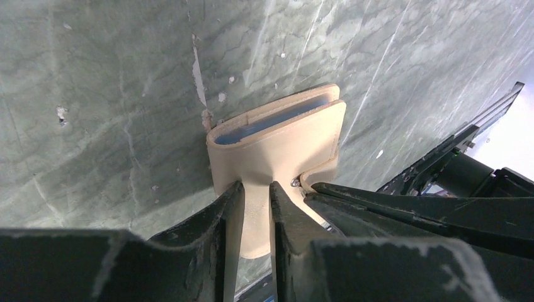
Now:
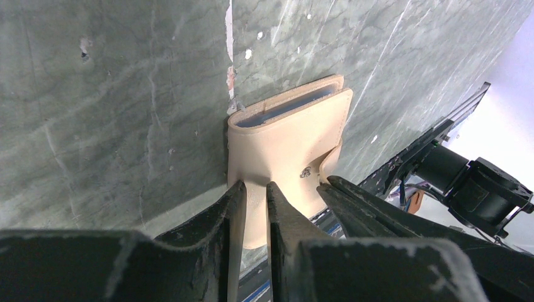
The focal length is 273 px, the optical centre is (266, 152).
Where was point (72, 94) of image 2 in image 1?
[54, 151]
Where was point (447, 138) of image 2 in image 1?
[472, 145]
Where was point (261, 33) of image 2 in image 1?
[232, 78]
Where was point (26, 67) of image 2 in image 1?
[12, 136]
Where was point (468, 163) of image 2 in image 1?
[493, 172]
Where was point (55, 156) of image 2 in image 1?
[45, 202]
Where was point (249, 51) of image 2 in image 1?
[221, 94]
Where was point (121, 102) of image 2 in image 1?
[101, 153]
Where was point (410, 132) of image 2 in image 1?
[425, 142]
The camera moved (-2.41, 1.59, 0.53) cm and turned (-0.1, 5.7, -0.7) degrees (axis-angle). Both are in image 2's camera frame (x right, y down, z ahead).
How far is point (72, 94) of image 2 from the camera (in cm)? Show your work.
Match in image 1: (54, 151)
Lens distortion: small
Corrected for the turn = (54, 151) rotated by (0.1, -5.7, 0.7) degrees = (7, 147)
Disparity in x = 7 - 72 = -65 px
Pixels from centre = 7 - 266 = -259 px
Depth = (focal length * move right - pixels from centre * move ahead) / disparity = (273 * (-2.41) - (-259) * 0.53) / (-65) = (-657.93 - (-137.27)) / (-65) = -520.66 / (-65) = 8.0 cm
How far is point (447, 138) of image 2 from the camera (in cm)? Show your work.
Match in image 1: (472, 145)
Lens distortion: small
Corrected for the turn = (472, 145) rotated by (0.1, -5.7, 0.7) degrees = (432, 147)
Disparity in x = 432 - 447 = -15 px
Pixels from centre = 432 - 266 = 166 px
Depth = (focal length * move right - pixels from centre * move ahead) / disparity = (273 * (-2.41) - 166 * 0.53) / (-15) = (-657.93 - 87.98) / (-15) = -745.91 / (-15) = 49.7 cm
